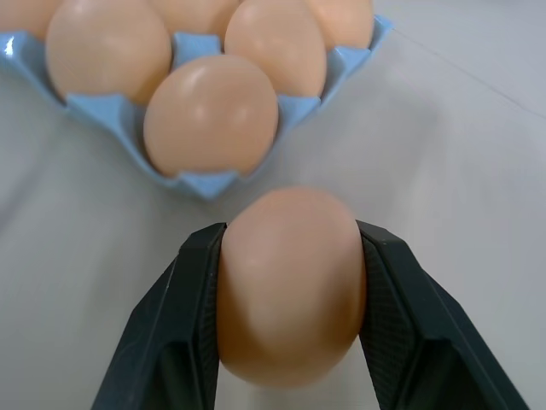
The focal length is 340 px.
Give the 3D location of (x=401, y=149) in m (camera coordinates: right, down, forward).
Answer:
(0.070, -0.029, 0.176)

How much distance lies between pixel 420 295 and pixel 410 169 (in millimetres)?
122

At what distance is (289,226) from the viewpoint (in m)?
0.075

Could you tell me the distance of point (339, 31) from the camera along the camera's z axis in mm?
153

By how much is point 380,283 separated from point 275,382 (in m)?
0.031

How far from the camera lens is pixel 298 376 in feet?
0.236

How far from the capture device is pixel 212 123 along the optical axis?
107mm

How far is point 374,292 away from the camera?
0.234ft

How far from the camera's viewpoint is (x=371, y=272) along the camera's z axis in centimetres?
7.4

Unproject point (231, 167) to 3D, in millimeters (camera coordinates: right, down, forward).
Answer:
(-13, -13, 115)

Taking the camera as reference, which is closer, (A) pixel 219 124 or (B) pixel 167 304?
(B) pixel 167 304

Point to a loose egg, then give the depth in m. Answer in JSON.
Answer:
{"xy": [290, 283], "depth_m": 0.069}

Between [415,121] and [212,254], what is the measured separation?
0.162 m

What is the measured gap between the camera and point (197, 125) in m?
0.108

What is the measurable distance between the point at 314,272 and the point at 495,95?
22.2cm

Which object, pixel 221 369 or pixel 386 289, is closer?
pixel 386 289

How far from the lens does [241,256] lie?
74mm
